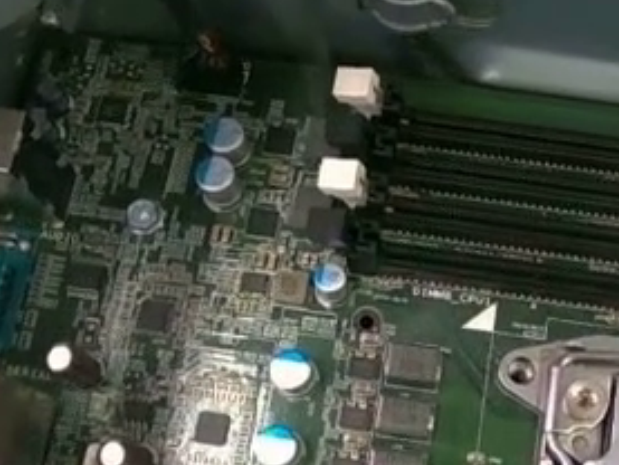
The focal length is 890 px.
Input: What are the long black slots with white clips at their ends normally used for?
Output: They hold a computer's memory modules.
Input: Say the depth of the spot at pixel (374,92). Give it in cm.
Output: Approx. 18 cm
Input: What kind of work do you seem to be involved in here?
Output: Computer assembly or repair
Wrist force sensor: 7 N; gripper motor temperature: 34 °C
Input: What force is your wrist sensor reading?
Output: 7 N
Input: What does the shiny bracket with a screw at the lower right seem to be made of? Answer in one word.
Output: Metal
Input: Camera-to-spot at pixel (23,32) range, in cm?
Output: Approx. 20 cm
Input: From where this photo was taken, how far away is the green circuit board at (179,356), in cm?
Output: Approx. 18 cm
